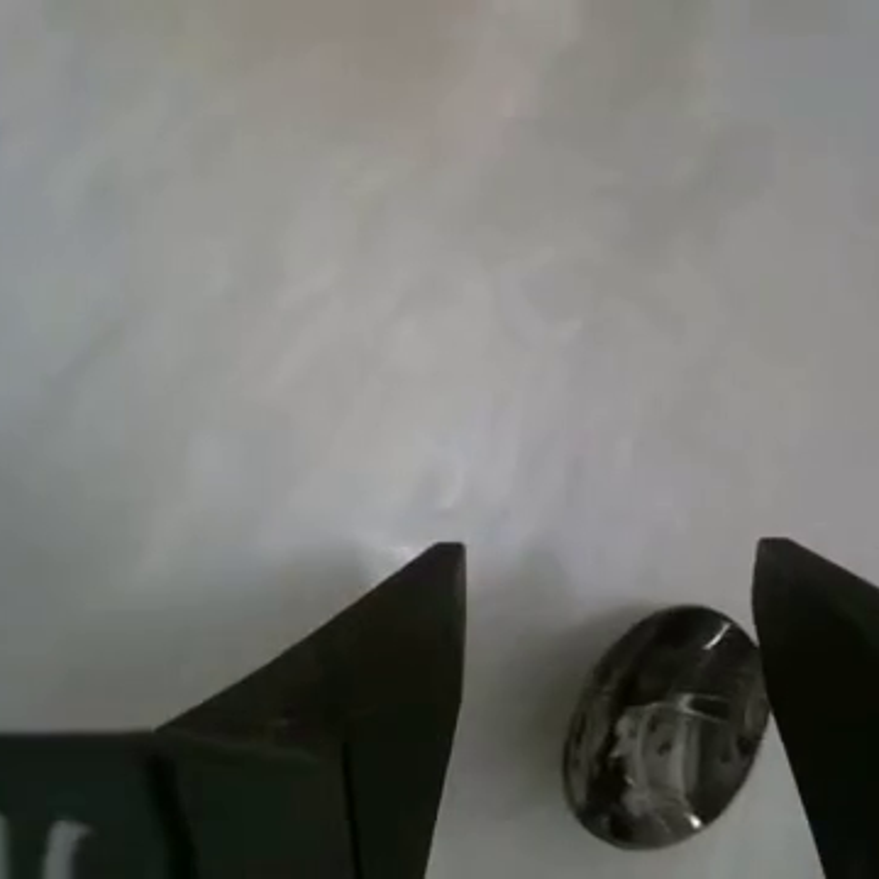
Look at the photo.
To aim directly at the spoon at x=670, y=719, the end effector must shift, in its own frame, down.
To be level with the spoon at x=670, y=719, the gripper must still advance 1.1 cm.
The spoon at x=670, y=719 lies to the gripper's right.
